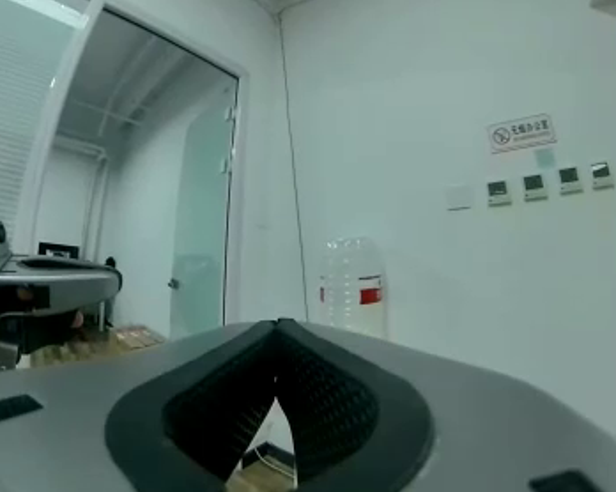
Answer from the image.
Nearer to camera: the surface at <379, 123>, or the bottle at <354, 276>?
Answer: The bottle at <354, 276> is nearer.
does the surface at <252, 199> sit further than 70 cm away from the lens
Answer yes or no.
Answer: Yes
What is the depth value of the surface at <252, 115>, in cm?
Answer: Maybe 151.2 cm.
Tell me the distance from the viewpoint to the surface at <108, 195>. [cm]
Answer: Maybe 379.5 cm.
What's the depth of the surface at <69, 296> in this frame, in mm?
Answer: The depth is 172 mm.
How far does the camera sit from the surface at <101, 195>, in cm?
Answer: I'd say 369.8 cm.
